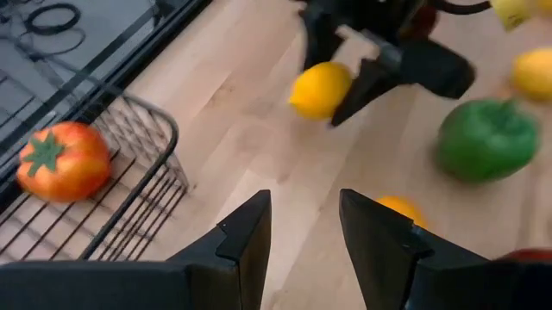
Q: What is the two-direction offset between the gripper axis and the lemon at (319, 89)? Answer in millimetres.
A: Right 24mm and up 30mm.
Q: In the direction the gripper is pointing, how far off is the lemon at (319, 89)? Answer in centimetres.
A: 14.4cm.
